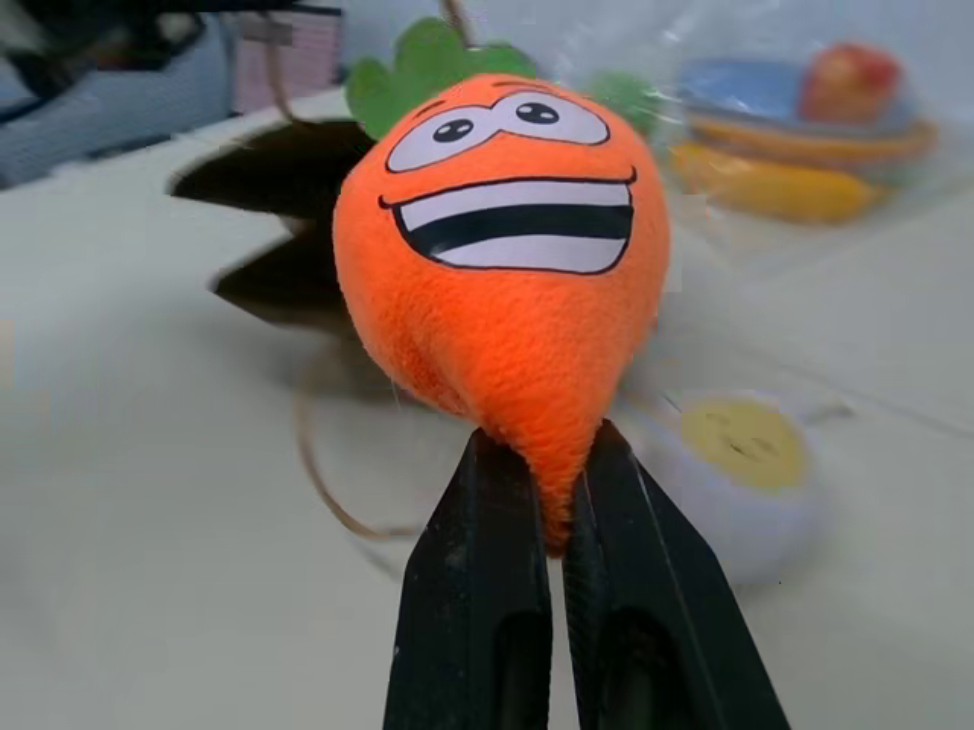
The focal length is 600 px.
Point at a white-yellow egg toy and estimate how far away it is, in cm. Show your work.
Pixel: (728, 455)
Opposite edges: (689, 399), (801, 549)
Size in pixels = sqrt((801 - 689)^2 + (549 - 399)^2) = 187 px
Real size ≈ 6.6 cm
Depth = focal length * real size / size in pixels = 600 * 6.6 / 187 = 21.2 cm
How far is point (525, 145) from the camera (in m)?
0.11
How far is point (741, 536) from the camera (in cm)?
20.1
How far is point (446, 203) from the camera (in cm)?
10.0
